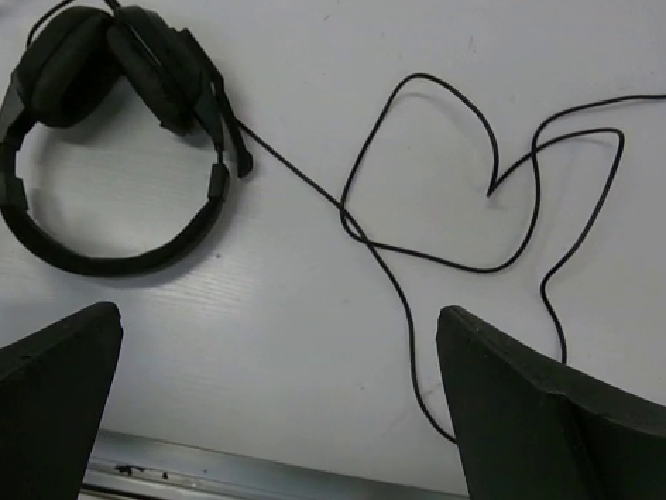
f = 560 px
Query: Where, right or left, would the headphones @ 67,68 be in a top-bottom flipped copy of the picture?
Result: Left.
Query: In a left-right flipped copy of this picture, which side would the headphones @ 67,68 be on relative to the metal rail @ 257,485, right or left?
Result: Right.
Query: In pixel coordinates with the origin at the top-left and y increasing downward, which has the larger y value: the headphones @ 67,68 or the metal rail @ 257,485?
Result: The metal rail.
Query: If this image were a map with north pointing down, which of the metal rail @ 257,485 or the headphones @ 67,68 would lie further north?
Result: The metal rail.
